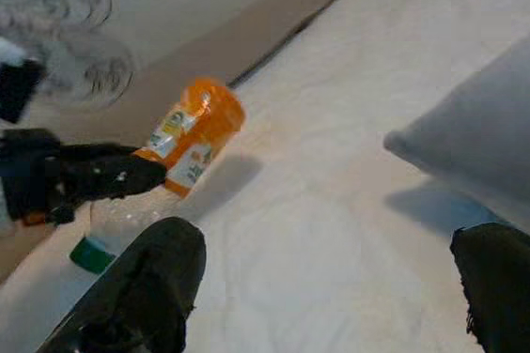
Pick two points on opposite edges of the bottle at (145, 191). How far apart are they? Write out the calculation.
Physical size ≈ 18.8 cm
Endpoints: (84, 268), (227, 90)
Size in pixels = √((227 − 84)² + (268 − 90)²) = 228 px
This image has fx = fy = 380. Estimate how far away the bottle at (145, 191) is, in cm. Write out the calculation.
Distance = focal length × physical size / size in pixels = 380 × 18.8 / 228 = 31.3 cm
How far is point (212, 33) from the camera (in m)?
0.49
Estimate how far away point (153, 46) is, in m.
0.42
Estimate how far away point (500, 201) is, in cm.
19.9
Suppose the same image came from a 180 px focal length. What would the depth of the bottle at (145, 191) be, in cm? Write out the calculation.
Distance = focal length × physical size / size in pixels = 180 × 18.8 / 228 = 14.8 cm
